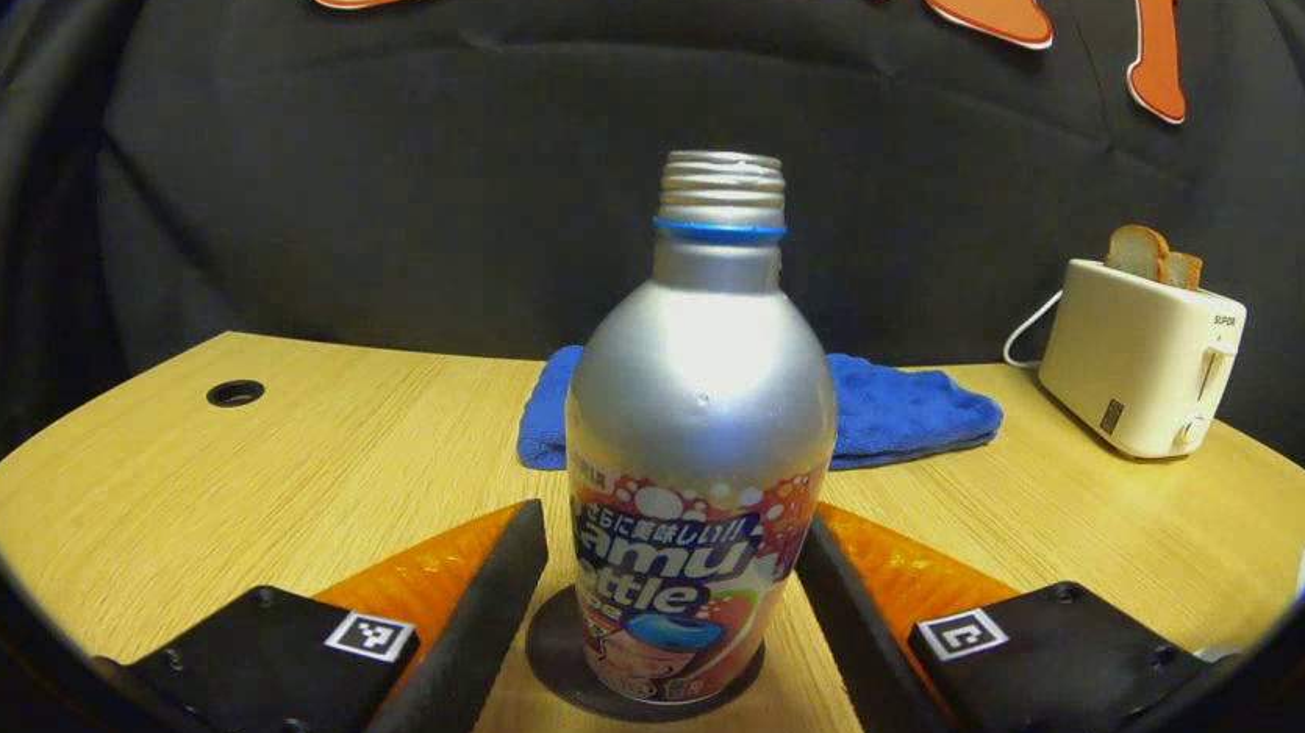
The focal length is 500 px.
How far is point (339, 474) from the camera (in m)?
0.24
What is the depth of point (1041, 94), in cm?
32.7
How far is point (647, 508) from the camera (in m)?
0.09
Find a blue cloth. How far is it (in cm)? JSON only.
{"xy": [911, 418], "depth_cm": 30.1}
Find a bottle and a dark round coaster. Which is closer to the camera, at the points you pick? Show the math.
Bottle: at (702, 405), depth ~ 8.6 cm
Dark round coaster: at (557, 660), depth ~ 13.2 cm
Comparison: 8.6 < 13.2
Closer to the camera: bottle
